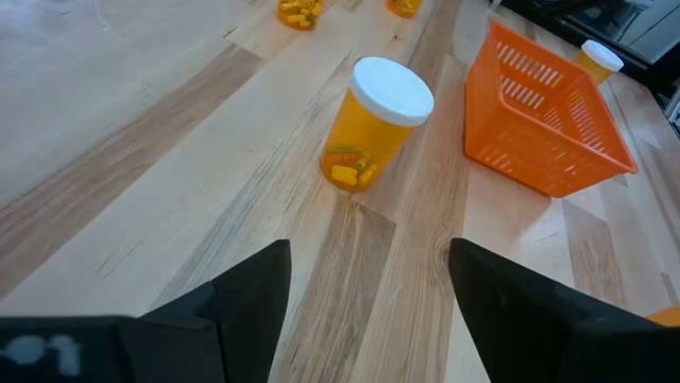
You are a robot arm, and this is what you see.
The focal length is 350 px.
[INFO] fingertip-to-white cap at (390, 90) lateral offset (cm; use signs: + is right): +1.3
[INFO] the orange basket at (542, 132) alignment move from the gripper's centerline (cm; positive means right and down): +12.6, -1.6
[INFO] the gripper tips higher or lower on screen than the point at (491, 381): higher
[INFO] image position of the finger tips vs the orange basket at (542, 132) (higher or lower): lower
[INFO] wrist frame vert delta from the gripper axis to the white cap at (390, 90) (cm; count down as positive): -4.6
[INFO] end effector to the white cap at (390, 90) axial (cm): 8.0
